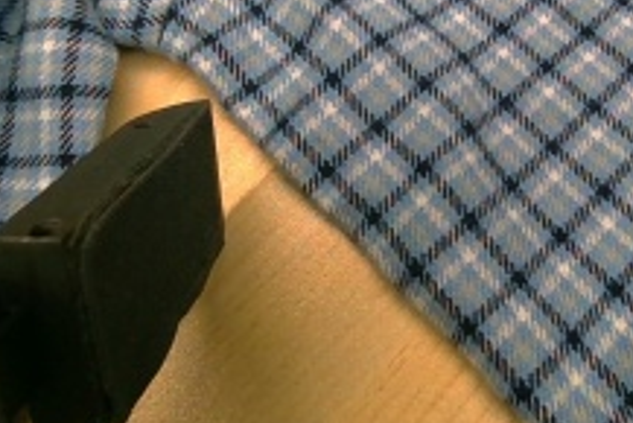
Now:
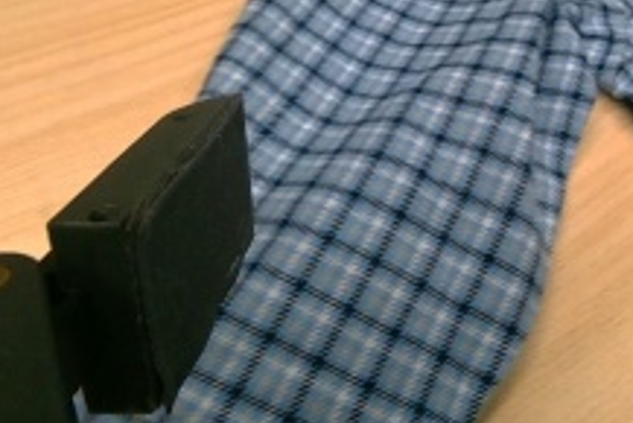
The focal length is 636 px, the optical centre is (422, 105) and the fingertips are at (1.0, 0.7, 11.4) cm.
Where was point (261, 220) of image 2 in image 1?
out of view
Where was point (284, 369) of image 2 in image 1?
out of view
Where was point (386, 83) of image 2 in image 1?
out of view
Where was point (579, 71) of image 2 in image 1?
[64, 49]
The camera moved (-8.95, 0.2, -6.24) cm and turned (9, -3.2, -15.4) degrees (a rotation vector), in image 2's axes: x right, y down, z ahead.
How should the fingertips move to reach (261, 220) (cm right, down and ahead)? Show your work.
Match in image 1: out of view, so can't triangulate
Depth by eye ≈ 13.8 cm
Right of the camera = (x − centre x) × depth / focal length = (261 − 422) × 13.8 / 636 = -3.5 cm
Down from the camera = (y − centre y) × depth / focal length = (220 − 105) × 13.8 / 636 = 2.5 cm
From the fingertips = (right, down, depth) − fingertips = (-3.5, 2.5, 13.8) − (1.0, 0.7, 11.4) = (-4.5, 1.8, 2.4) cm
Between the fingers? no
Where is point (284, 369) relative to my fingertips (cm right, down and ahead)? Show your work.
Match in image 1: out of view, so can't triangulate
Depth by eye ≈ 11.9 cm
Right of the camera = (x − centre x) × depth / focal length = (284 − 422) × 11.9 / 636 = -2.6 cm
Down from the camera = (y − centre y) × depth / focal length = (369 − 105) × 11.9 / 636 = 4.9 cm
From the fingertips = (right, down, depth) − fingertips = (-2.6, 4.9, 11.9) − (1.0, 0.7, 11.4) = (-3.6, 4.2, 0.5) cm
Between the fingers? no
